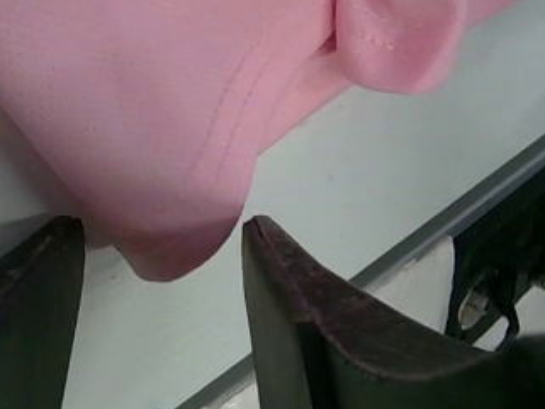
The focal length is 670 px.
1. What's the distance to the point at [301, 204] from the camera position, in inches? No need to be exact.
Somewhere near 8 inches.
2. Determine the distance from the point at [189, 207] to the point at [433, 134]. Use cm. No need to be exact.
Just about 14 centimeters.
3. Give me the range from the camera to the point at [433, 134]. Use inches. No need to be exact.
That's 10 inches.
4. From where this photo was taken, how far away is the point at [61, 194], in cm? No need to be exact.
About 14 centimeters from the camera.
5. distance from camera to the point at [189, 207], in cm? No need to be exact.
Maybe 15 centimeters.
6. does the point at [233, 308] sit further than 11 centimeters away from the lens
yes
